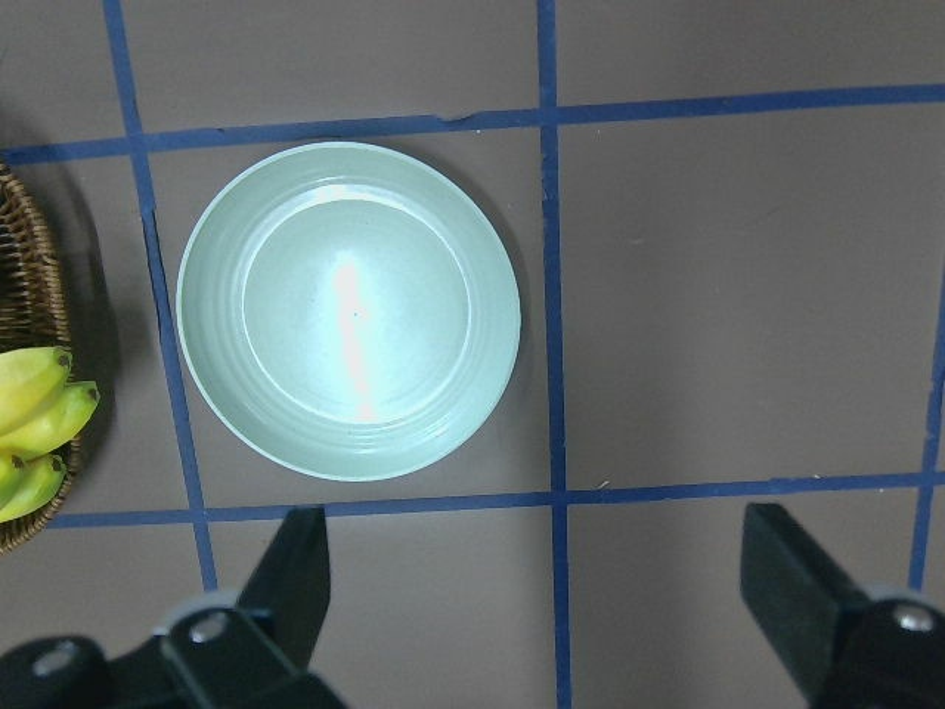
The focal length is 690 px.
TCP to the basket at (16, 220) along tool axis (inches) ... 10
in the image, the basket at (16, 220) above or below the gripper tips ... above
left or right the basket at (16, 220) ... left
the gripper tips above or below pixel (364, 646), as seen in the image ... above
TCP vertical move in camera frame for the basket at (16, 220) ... up
